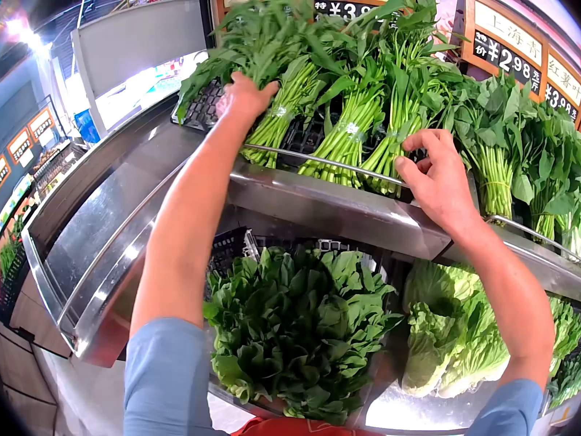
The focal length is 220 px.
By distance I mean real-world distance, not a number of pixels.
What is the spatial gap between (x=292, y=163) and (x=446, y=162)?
0.825 feet

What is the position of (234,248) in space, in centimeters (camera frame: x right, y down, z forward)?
(-14.6, 7.8, 56.4)

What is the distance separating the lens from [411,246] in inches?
11.04

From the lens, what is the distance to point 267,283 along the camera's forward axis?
19.08 inches

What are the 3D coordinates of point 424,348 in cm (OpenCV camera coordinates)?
(27.5, 26.9, 34.0)

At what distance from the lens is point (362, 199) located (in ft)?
0.915

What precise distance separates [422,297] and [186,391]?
1.692ft

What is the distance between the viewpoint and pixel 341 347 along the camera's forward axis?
13.98 inches

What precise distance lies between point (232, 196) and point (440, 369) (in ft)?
1.851

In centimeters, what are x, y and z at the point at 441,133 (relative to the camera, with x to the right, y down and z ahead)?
(19.2, -10.8, 22.1)

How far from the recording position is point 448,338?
1.023 feet

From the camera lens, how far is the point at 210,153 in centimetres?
24.3

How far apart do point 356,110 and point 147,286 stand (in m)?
0.347

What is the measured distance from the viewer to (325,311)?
15.93 inches

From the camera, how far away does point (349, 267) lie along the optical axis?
1.577 feet

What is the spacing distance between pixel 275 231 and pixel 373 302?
0.397 meters

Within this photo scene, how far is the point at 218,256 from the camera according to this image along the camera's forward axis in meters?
0.557
